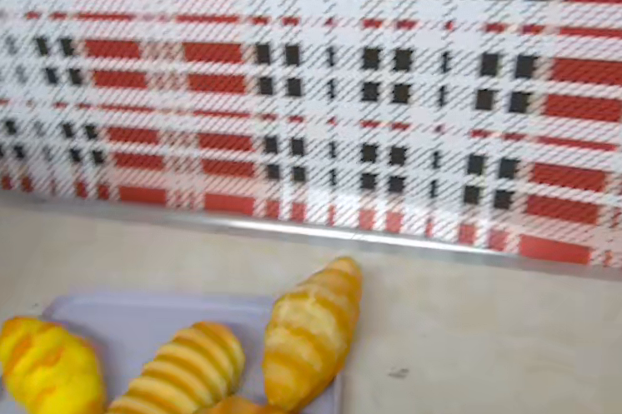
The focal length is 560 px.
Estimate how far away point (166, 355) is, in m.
0.415
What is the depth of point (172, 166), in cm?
67.1
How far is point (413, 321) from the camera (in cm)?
48.5
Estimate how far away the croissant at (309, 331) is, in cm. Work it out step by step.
Real size ≈ 6.3 cm
Endpoints: (270, 318), (351, 345)
Size in the image = sqrt((351 - 270)^2 + (345 - 318)^2) = 85 px
Distance from the camera = focal length * real size / size in the image = 560 * 6.3 / 85 = 41.5 cm
